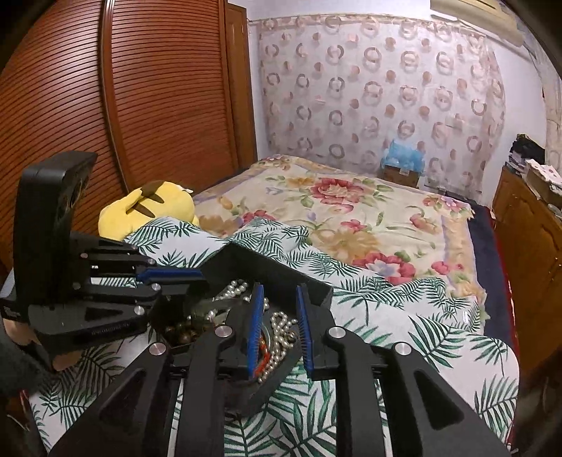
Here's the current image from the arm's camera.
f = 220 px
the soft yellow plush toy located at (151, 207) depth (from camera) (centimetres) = 62.0
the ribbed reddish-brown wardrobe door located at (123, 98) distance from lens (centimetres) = 56.0
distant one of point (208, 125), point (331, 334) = point (208, 125)
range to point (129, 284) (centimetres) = 27.3
